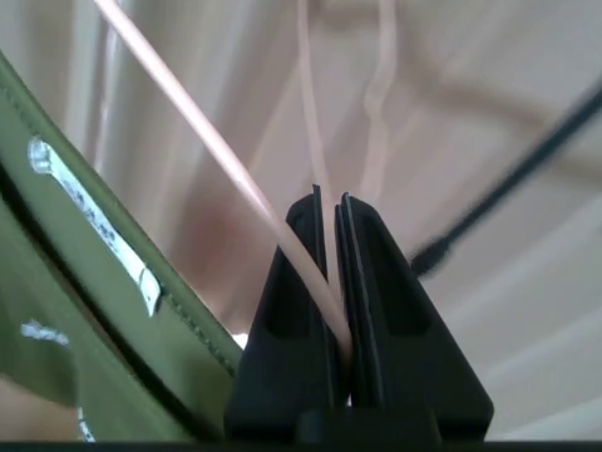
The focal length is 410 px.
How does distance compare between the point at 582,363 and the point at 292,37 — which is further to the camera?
the point at 582,363

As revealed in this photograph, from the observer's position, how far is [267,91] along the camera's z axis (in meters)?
0.669

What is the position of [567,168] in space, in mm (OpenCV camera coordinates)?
(437, -93, 659)

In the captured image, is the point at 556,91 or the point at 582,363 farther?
the point at 582,363

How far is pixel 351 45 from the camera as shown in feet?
1.946

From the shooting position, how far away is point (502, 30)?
52.9cm

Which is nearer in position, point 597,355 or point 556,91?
point 556,91

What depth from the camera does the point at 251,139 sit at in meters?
0.759

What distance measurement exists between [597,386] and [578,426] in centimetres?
14.2

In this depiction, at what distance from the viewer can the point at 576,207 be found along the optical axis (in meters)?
0.707

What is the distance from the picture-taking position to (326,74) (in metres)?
0.633

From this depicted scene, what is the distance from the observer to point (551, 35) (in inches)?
20.46

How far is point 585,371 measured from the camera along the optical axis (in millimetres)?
839

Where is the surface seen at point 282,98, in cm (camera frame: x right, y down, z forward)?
(-3.0, -21.3, 67.9)

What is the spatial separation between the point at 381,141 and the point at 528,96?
0.737 ft

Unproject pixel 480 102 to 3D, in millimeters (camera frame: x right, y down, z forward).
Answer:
(268, -184, 603)

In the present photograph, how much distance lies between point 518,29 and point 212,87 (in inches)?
18.40

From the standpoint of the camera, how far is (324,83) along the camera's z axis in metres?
0.645

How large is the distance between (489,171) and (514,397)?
23.81 inches

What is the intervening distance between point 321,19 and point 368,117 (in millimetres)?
167

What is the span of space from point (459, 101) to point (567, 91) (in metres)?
0.142
